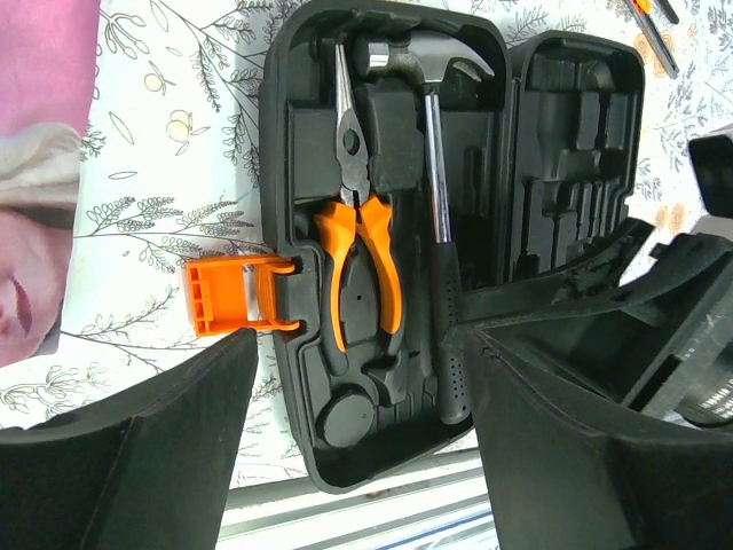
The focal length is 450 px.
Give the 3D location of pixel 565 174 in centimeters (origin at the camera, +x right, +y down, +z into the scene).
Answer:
(14.6, -7.9, 32.9)

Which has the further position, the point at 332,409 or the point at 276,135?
the point at 332,409

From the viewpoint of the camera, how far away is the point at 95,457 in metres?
0.060

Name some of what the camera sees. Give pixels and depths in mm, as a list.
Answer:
- moulded black case (275,172): 187 mm

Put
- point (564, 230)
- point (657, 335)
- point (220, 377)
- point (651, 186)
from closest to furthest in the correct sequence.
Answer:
1. point (220, 377)
2. point (657, 335)
3. point (564, 230)
4. point (651, 186)

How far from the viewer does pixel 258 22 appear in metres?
0.199

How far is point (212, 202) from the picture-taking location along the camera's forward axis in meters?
0.206

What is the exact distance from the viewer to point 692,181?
488mm

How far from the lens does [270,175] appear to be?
7.47 inches

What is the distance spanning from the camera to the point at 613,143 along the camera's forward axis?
13.22 inches

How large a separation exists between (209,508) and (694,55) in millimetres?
548

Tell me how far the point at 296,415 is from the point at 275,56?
0.165 meters

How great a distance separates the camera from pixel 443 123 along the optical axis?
23.7cm

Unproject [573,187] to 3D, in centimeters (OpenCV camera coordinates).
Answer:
(15.3, -7.0, 33.1)

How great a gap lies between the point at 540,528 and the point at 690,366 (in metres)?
0.140

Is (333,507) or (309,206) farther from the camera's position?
(333,507)

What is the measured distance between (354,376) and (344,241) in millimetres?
88

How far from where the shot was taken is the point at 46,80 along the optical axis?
0.143m
